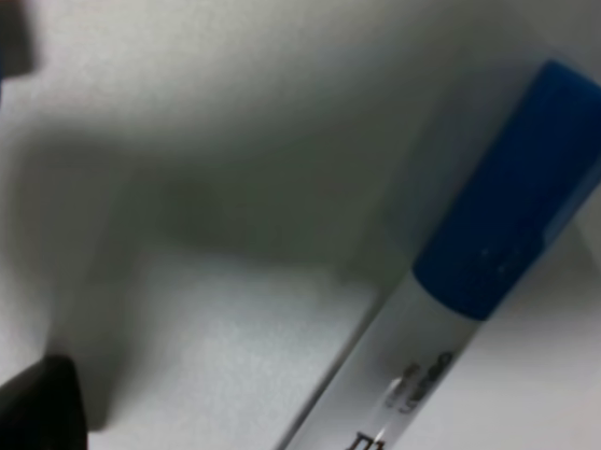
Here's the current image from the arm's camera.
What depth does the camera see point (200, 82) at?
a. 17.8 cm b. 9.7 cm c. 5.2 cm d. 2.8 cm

b

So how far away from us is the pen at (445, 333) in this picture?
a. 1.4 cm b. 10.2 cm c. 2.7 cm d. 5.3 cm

b

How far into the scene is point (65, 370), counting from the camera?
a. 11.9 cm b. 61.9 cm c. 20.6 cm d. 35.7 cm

a

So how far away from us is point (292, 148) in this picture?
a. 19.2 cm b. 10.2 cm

b

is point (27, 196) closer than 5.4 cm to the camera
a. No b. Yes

a

